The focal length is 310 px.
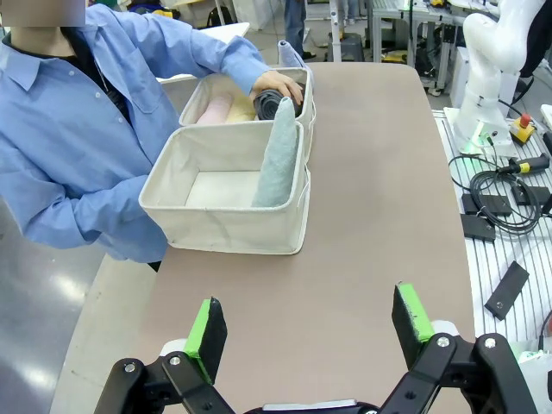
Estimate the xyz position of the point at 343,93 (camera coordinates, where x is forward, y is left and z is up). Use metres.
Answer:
(0.859, -0.202, 0.345)

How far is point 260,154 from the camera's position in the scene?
2.195 feet

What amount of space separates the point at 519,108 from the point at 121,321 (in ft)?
10.792

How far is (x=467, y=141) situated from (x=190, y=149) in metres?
0.828

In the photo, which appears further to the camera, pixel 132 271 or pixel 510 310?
pixel 132 271

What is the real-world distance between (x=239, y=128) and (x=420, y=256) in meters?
0.431

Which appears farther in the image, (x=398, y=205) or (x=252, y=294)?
(x=398, y=205)

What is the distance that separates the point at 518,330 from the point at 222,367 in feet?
2.086

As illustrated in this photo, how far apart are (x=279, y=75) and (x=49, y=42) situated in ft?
1.621

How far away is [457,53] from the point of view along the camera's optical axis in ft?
5.840

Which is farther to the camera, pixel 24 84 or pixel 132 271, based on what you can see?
pixel 132 271

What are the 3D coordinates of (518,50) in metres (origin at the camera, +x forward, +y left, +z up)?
(0.529, -0.608, 0.401)

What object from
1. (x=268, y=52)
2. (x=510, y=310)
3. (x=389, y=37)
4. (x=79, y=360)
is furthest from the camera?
(x=268, y=52)

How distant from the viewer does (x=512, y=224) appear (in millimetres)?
648

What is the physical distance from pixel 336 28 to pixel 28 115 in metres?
2.142

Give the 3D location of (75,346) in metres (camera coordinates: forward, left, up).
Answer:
(1.371, 1.106, -0.749)

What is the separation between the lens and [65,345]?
138.6 cm

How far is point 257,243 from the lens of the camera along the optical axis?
554mm

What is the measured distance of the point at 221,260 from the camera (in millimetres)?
585

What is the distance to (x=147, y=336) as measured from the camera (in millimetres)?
508

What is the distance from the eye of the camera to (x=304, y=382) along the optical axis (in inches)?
17.05

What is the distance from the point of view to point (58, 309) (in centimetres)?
153.7

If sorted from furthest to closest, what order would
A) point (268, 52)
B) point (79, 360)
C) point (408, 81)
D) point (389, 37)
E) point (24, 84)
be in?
point (268, 52), point (389, 37), point (79, 360), point (408, 81), point (24, 84)
